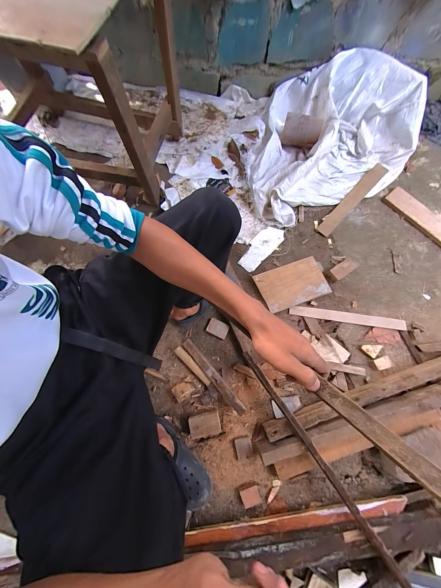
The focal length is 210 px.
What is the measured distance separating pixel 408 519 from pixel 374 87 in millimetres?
1606

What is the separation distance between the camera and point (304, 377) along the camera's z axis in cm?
25.8

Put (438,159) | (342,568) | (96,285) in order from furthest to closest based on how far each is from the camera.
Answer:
(438,159) → (342,568) → (96,285)

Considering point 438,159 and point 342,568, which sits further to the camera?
point 438,159

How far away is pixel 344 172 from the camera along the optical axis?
1.008 metres

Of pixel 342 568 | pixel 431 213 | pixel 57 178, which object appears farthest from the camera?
pixel 431 213

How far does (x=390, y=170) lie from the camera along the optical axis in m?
1.015

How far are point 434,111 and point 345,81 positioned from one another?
0.609 meters

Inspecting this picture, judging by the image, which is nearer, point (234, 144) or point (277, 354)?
point (277, 354)

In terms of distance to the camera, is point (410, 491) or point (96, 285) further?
point (410, 491)

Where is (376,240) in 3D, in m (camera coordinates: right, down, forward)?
(0.678, -0.233, 0.939)

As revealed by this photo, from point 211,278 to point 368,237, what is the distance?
939mm

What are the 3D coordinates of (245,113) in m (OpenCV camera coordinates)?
(0.131, -0.973, 1.159)

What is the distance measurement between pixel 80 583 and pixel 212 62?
1.649 metres

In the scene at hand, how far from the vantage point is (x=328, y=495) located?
67.7cm

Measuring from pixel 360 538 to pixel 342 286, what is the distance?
2.494 ft

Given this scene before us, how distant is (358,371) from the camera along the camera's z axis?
753 millimetres

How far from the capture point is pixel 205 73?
3.544ft

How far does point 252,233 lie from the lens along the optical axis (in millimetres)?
945

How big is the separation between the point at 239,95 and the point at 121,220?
1.290 metres

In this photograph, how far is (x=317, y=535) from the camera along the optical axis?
59.1 cm

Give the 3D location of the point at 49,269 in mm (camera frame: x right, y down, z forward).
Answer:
(-316, -45, 396)

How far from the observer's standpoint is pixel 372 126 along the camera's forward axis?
101.4 cm
